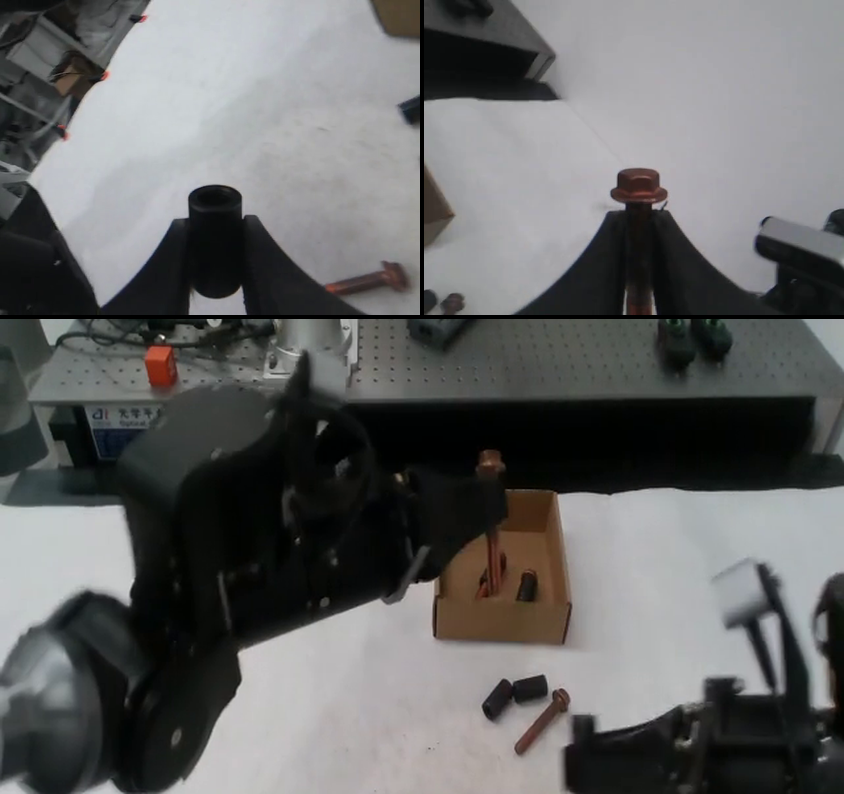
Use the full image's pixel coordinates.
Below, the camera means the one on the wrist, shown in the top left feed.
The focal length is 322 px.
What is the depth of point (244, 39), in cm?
50.9
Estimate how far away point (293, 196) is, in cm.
31.6
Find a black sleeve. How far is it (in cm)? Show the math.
Position in the image: (216, 253)
Opposite edges: (215, 185), (217, 298)
Size in the image = √((217 − 215)² + (298 − 185)²) = 113 px
Actual size ≈ 3.7 cm
Depth = focal length × actual size ÷ size in the image = 322 × 3.7 ÷ 113 = 10.5 cm
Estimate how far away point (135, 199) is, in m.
0.462
